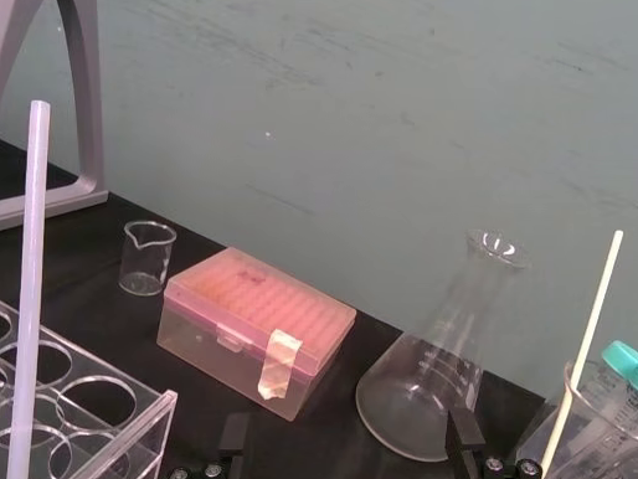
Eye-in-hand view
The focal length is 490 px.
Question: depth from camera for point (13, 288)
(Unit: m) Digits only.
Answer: 0.345

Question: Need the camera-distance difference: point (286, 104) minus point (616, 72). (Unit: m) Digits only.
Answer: 0.146

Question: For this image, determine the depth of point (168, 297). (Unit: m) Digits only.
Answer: 0.321

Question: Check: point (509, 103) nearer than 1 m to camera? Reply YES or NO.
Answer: YES

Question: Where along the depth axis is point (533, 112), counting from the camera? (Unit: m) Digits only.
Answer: 0.611

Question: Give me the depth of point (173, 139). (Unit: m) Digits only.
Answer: 0.797

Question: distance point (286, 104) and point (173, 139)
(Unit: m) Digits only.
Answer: 0.208

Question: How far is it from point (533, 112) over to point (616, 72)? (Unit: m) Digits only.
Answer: 0.096

